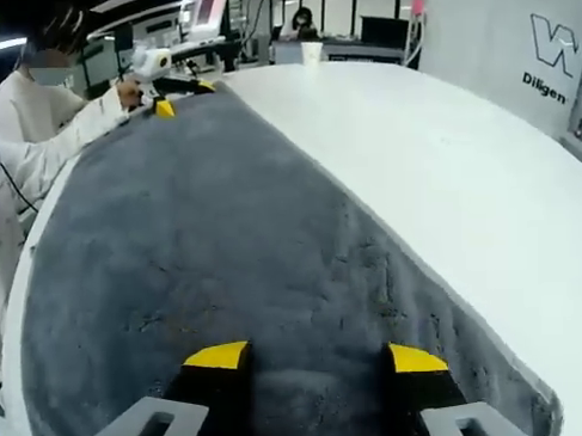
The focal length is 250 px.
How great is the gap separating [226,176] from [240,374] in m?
0.189

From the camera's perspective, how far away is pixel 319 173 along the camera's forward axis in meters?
0.230

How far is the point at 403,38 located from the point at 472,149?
10.265 ft

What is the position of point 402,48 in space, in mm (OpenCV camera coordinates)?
(1195, -1941, 2172)

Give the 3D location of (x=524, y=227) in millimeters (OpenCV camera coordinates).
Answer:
(233, 6, 173)

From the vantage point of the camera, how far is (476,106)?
0.503 metres

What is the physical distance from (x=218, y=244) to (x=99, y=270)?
10.6cm

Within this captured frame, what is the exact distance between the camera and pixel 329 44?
1.965 metres

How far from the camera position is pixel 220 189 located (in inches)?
8.66

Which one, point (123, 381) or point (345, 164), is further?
point (345, 164)

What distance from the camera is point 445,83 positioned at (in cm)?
70.7

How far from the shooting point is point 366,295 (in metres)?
0.136

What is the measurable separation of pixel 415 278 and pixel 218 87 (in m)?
0.599

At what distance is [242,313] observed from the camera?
0.433 ft

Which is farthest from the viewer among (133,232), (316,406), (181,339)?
(133,232)

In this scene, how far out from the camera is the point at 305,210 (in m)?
0.193

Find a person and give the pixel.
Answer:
[32, 126]

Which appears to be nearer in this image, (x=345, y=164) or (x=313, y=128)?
(x=345, y=164)
